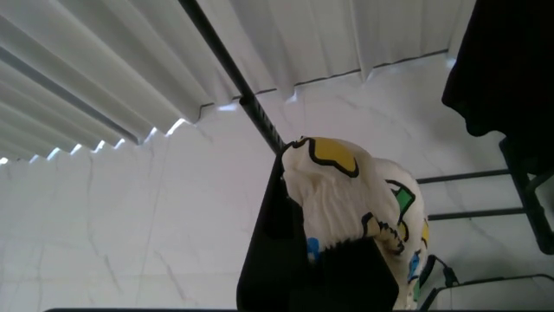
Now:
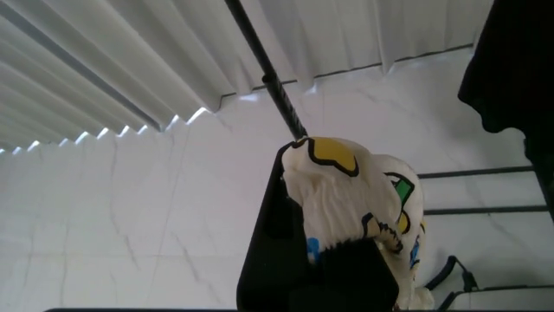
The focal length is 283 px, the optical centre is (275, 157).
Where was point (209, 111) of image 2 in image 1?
[189, 122]
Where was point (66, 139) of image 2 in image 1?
[36, 156]
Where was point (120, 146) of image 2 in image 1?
[96, 161]
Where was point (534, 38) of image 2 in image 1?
[507, 55]
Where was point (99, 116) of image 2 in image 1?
[72, 133]
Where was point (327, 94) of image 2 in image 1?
[308, 101]
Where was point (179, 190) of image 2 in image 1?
[161, 205]
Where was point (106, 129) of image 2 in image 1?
[79, 145]
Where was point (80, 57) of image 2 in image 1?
[47, 72]
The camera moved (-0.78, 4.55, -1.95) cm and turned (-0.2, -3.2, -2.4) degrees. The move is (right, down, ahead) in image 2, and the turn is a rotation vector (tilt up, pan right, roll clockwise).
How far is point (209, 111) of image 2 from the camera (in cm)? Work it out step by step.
Match in image 1: (189, 122)
Lens distortion: small
Corrected for the turn = (189, 122) rotated by (0.2, 3.2, 2.4) degrees = (207, 118)
Parallax in y = 118 - 111 = 7 px, too small to triangulate
Depth by eye ≈ 162.1 cm
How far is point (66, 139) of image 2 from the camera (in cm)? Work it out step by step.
Match in image 1: (36, 156)
Lens distortion: small
Corrected for the turn = (36, 156) rotated by (0.2, 3.2, 2.4) degrees = (62, 146)
Parallax in y = 146 - 139 = 7 px, too small to triangulate
Depth by eye ≈ 201.7 cm
